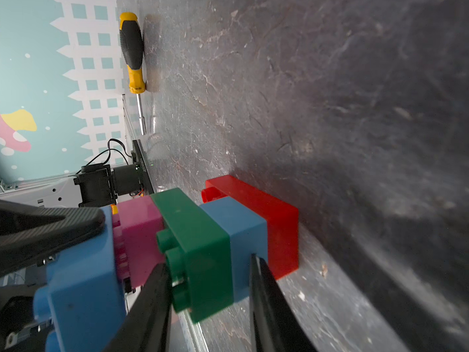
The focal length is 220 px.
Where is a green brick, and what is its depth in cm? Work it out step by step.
Location: (192, 241)
Edges: (166, 260), (229, 244)
Apparent span = sqrt((229 - 166)^2 + (260 - 244)^2) = 65 px
True span ≈ 2.5 cm
Distance = focal length * true span / apparent span = 220 * 2.5 / 65 = 8.5 cm
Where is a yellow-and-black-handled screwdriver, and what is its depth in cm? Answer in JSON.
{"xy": [131, 38], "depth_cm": 32.1}
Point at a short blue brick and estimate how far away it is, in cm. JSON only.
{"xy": [241, 222], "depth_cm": 9.8}
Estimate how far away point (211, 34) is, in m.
0.151
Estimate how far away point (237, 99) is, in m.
0.136
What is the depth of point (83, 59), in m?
0.618
